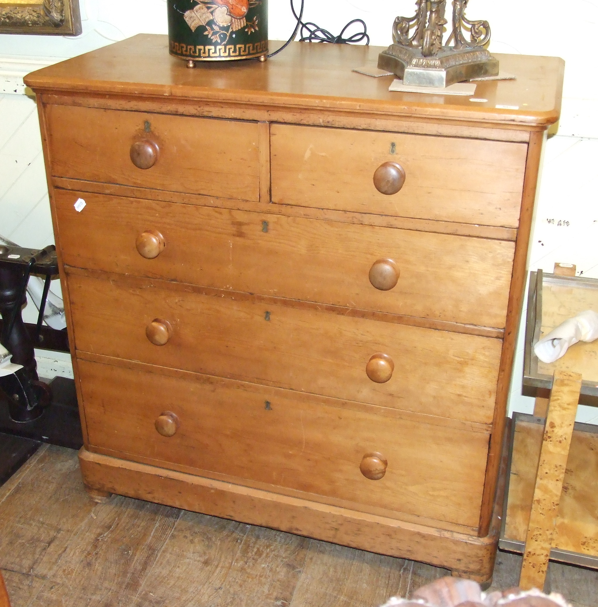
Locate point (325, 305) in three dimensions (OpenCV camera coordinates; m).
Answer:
(0.05, 0.00, 1.42)

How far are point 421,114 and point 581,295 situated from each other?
71 centimetres

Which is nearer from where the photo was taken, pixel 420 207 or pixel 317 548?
pixel 420 207

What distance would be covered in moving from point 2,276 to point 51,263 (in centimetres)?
17

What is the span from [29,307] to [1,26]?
88 cm

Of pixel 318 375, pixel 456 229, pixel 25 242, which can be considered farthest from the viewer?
pixel 25 242

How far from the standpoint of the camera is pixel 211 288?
4.86 ft

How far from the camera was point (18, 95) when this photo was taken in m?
1.99

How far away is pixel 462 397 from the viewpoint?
141cm

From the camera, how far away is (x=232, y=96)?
4.15 feet

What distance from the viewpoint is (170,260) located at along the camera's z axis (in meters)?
1.48

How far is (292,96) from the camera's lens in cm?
124

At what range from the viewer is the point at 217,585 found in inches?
64.5

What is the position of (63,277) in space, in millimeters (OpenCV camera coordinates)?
(-538, -60, 1581)

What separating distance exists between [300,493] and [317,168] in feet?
2.59

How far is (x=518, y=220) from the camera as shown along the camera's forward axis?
1.23 meters

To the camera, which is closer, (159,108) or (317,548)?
(159,108)

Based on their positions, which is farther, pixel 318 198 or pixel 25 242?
pixel 25 242

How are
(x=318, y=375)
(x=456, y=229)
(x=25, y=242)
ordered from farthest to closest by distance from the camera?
(x=25, y=242), (x=318, y=375), (x=456, y=229)

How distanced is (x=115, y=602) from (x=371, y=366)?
817mm

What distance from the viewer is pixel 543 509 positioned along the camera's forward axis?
1.45 m

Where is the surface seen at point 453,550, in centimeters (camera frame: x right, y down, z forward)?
(35, 56, 157)

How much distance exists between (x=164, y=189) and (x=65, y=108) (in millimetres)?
256
